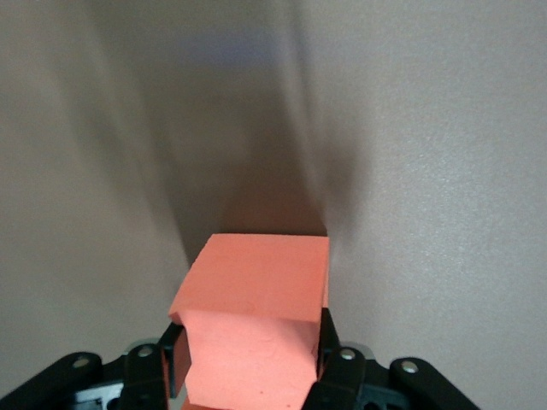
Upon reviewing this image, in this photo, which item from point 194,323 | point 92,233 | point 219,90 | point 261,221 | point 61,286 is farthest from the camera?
point 61,286

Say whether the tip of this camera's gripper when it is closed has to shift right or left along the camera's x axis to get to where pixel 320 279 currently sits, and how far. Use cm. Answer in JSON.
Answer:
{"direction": "right", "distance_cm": 2.8}

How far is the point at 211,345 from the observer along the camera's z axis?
5.21 inches

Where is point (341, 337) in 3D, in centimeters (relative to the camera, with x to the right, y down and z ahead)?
(3.8, 7.6, 19.4)

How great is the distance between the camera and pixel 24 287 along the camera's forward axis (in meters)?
0.227

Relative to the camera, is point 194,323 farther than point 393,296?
No

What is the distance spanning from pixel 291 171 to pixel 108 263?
5.16 inches

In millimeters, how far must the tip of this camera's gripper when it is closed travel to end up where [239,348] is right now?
35

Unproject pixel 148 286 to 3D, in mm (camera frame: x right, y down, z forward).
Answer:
(-80, 49, 205)

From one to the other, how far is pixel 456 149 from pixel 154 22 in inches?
5.60

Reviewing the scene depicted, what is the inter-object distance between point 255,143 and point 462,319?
0.141 m

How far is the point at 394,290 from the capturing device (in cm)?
17.4

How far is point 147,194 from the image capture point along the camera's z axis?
0.586ft

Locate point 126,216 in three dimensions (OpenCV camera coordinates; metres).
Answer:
(-0.085, 0.004, 0.187)

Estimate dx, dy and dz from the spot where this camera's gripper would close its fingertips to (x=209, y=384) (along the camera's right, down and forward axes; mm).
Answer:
(-19, 14, -21)

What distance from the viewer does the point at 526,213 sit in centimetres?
14.6

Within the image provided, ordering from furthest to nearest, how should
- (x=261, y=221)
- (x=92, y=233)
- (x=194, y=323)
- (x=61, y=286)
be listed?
(x=61, y=286) → (x=92, y=233) → (x=261, y=221) → (x=194, y=323)

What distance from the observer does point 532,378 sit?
0.180 metres

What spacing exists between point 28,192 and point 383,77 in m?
0.203

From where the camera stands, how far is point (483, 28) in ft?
0.402

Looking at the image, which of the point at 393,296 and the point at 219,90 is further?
the point at 393,296

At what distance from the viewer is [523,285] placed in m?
0.160

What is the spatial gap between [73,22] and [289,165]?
0.388 feet

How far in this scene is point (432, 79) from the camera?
0.132 metres

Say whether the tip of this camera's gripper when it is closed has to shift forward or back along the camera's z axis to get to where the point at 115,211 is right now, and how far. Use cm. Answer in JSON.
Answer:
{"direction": "forward", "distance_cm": 2.3}

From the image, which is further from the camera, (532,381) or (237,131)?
(532,381)

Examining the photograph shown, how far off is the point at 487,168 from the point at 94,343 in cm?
26.8
